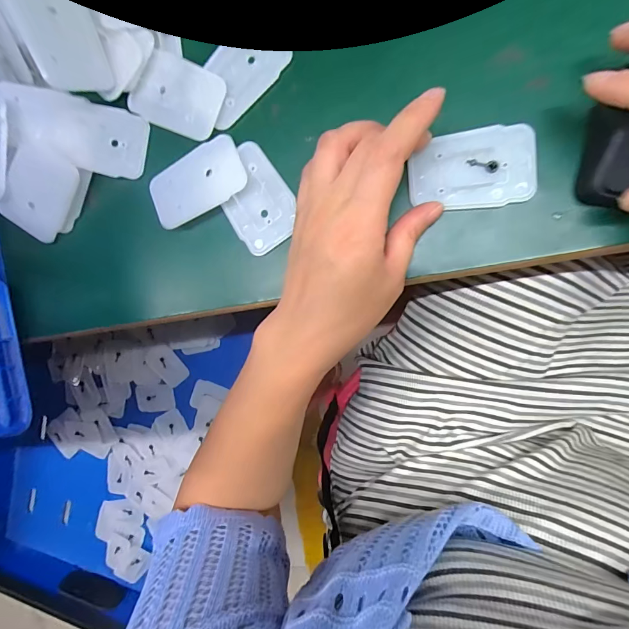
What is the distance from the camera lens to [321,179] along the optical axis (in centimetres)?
19.7

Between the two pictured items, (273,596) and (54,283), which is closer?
(273,596)

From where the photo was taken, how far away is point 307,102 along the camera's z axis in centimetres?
23.9

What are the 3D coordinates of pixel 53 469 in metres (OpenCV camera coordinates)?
(-0.506, 0.300, 0.705)

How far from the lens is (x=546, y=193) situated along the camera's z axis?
0.209 metres

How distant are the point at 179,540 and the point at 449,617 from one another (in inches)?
6.47

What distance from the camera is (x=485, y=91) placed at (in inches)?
8.50

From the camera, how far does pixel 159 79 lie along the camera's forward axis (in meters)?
0.247

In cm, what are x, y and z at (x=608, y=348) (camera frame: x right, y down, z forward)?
(29.6, 3.4, 36.6)

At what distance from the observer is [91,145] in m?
0.257

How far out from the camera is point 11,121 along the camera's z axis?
25.5 cm

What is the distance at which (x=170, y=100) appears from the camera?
0.811 ft

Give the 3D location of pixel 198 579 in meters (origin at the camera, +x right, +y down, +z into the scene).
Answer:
(-0.066, 0.151, 0.207)

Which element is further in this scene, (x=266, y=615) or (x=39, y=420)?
(x=39, y=420)

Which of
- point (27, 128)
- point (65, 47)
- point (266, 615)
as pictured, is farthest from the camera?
point (27, 128)

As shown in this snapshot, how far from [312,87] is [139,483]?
2.120ft

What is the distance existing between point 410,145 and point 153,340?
524 mm

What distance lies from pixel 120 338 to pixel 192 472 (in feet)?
1.308

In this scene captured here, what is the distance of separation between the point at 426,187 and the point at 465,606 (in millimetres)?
226

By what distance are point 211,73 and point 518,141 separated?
0.647 feet

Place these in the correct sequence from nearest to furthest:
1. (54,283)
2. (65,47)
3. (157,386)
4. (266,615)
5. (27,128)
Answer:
(266,615)
(65,47)
(27,128)
(54,283)
(157,386)

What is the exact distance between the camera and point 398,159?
0.169 metres
